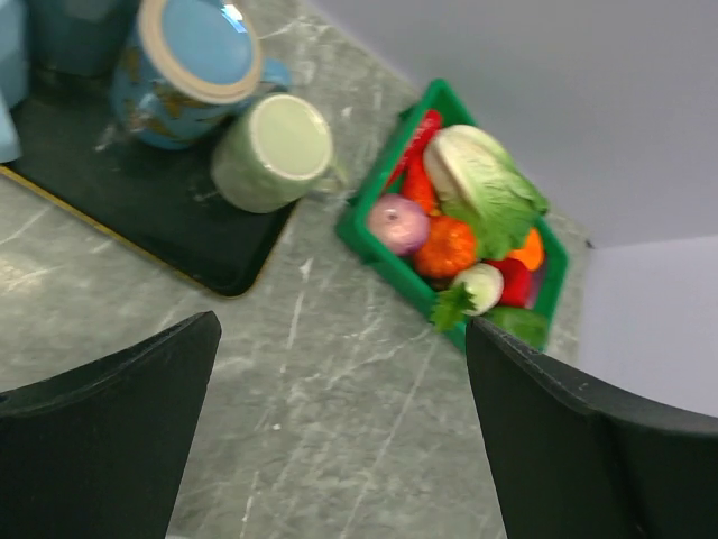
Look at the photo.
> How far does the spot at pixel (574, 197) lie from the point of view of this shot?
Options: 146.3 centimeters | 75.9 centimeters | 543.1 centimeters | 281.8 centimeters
75.9 centimeters
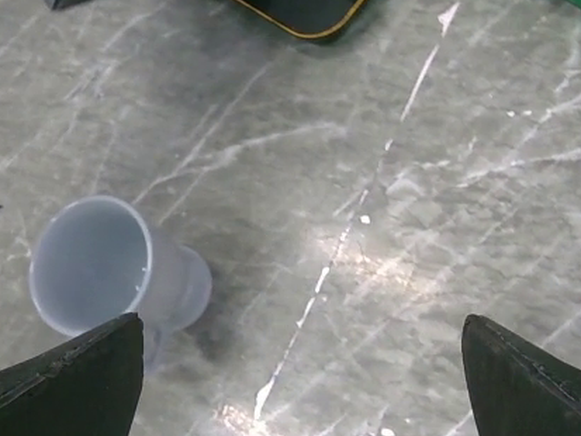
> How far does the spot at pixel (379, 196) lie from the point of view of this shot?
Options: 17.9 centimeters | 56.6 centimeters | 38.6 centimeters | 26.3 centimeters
38.6 centimeters
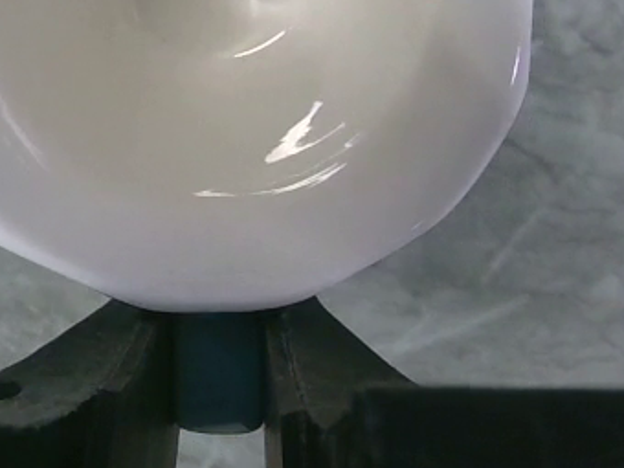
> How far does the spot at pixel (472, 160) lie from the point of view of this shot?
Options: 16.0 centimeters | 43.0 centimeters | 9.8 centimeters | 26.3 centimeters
9.8 centimeters
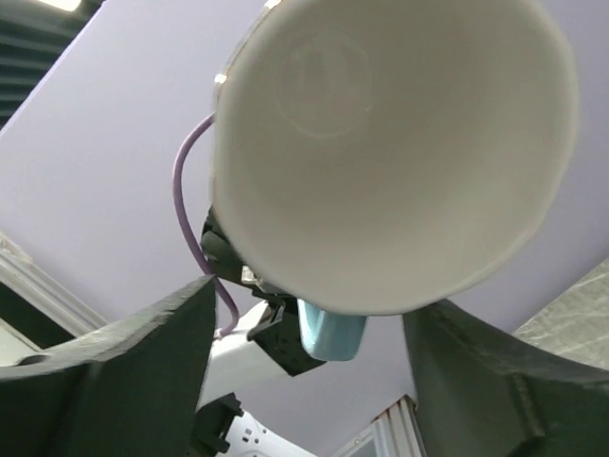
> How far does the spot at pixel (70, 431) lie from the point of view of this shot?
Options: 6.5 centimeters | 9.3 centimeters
6.5 centimeters
